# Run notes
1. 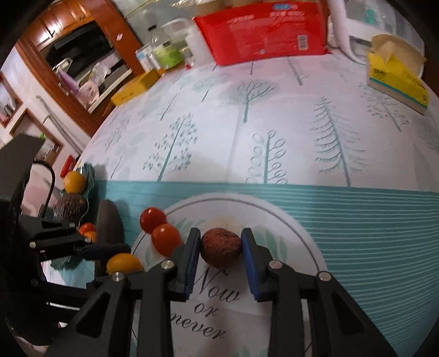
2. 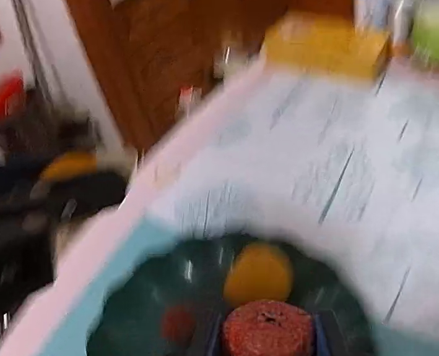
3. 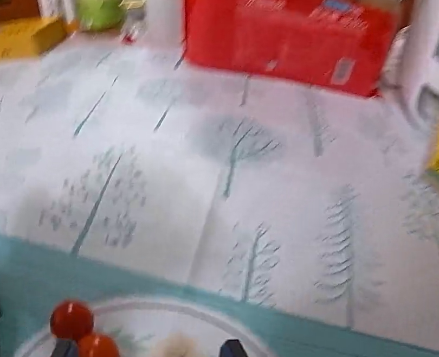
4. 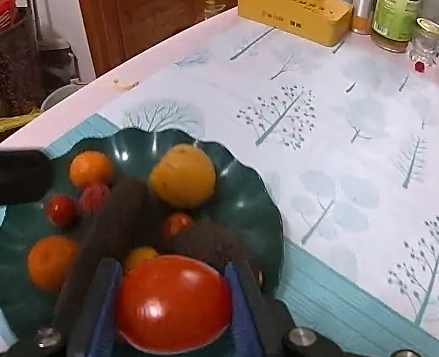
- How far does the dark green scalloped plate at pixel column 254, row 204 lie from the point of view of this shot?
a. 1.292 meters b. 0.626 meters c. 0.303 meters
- c.
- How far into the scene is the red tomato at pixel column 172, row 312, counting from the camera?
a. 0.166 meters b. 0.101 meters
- b.
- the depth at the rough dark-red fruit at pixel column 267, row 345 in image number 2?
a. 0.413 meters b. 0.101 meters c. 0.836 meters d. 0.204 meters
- b.
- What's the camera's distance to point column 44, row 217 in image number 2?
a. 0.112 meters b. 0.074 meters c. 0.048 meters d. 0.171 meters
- a.
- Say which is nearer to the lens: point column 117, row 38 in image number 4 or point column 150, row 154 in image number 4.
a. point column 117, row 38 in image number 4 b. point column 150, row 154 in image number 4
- b.
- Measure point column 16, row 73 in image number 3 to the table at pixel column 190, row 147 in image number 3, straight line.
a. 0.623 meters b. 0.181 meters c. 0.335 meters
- c.
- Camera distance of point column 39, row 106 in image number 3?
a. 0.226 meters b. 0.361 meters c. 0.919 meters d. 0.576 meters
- b.
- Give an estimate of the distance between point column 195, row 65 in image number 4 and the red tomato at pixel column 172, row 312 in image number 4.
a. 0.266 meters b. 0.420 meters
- b.
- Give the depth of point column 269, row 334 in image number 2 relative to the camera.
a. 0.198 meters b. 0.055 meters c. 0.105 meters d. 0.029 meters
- c.
